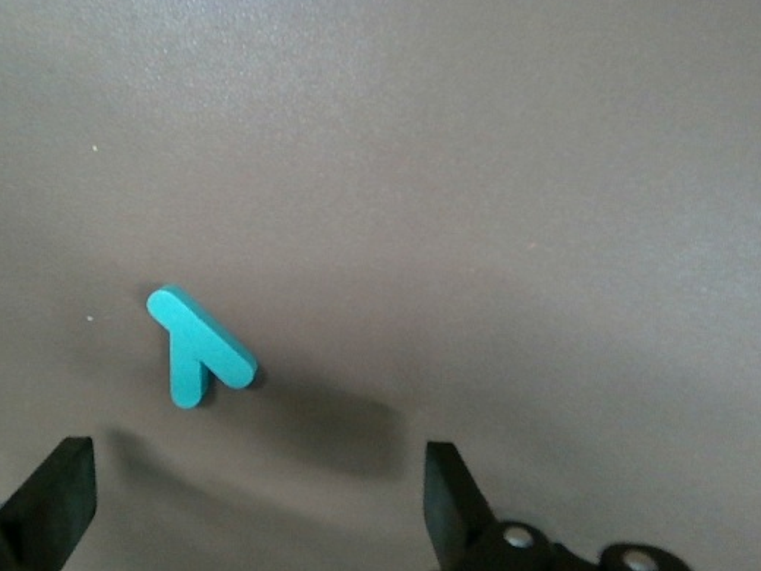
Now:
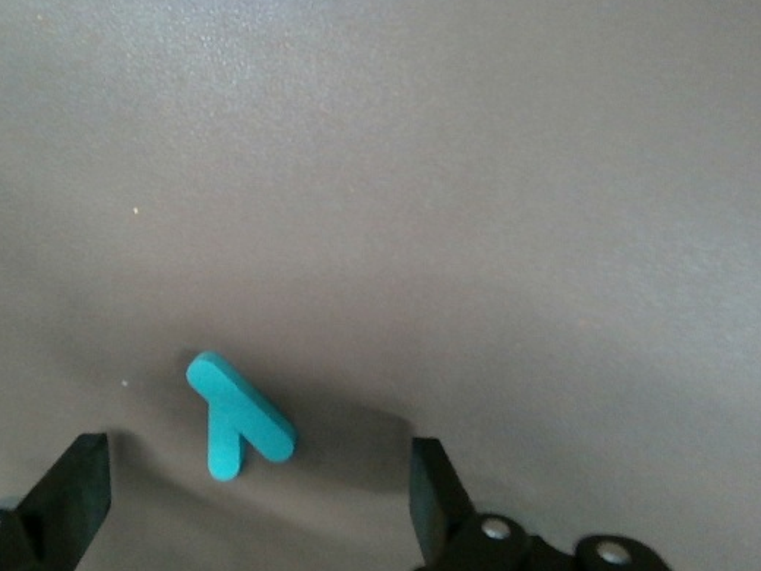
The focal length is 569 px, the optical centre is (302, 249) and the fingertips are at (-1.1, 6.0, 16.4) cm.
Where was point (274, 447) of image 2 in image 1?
[235, 373]
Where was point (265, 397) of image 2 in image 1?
[229, 331]
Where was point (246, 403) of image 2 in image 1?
[208, 333]
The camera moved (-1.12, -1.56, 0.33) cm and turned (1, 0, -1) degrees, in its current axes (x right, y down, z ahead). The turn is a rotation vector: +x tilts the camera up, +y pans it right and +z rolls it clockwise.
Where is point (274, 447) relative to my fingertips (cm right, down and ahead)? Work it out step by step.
In image 1: (235, 373)
Lens distortion: small
Without the rotation = (235, 373) rotated by (-1, 0, 1) degrees = (232, 382)
Shift in y = 382 − 447 = -65 px
Pixels from centre = 382 − 249 = 133 px
Depth = (focal length × move down − pixels from centre × move ahead) / shift = (569 × (-1.56) − 133 × 0.33) / (-65) = (-887.64 − 43.89) / (-65) = -931.53 / (-65) = 14.3 cm
Right of the camera = (x − centre x) × depth / focal length = (274 − 302) × 14.3 / 569 = -0.7 cm
Down from the camera = (y − centre y) × depth / focal length = (447 − 249) × 14.3 / 569 = 5.0 cm
Offset = (right, down, depth) − fingertips = (-0.7, 5.0, 14.3) − (-1.1, 6.0, 16.4) = (0.4, -1.0, -2.1) cm
Between the fingers? maybe
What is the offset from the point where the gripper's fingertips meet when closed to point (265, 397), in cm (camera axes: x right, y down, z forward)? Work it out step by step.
In image 1: (229, 331)
Lens distortion: small
Without the rotation = (229, 331) rotated by (-1, 0, 1) degrees = (227, 340)
Shift in y = 340 − 397 = -57 px
Pixels from centre = 340 − 249 = 91 px
Depth = (focal length × move down − pixels from centre × move ahead) / shift = (569 × (-1.56) − 91 × 0.33) / (-57) = (-887.64 − 30.03) / (-57) = -917.67 / (-57) = 16.1 cm
Right of the camera = (x − centre x) × depth / focal length = (265 − 302) × 16.1 / 569 = -1.0 cm
Down from the camera = (y − centre y) × depth / focal length = (397 − 249) × 16.1 / 569 = 4.2 cm
Offset = (right, down, depth) − fingertips = (-1.0, 4.2, 16.1) − (-1.1, 6.0, 16.4) = (0.1, -1.8, -0.3) cm
Between the fingers? maybe
